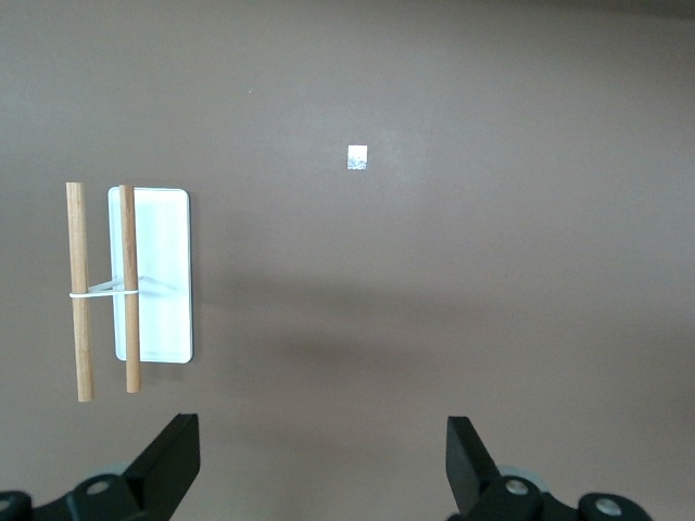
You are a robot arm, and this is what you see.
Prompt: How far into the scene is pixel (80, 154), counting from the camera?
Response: 0.556 m or so.

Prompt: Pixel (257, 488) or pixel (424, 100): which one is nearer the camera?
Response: I'd say pixel (424, 100).

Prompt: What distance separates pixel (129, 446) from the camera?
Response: Its depth is about 0.614 m.

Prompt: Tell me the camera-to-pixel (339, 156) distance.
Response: It's about 0.550 m away.

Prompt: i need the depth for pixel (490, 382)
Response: 0.589 m.

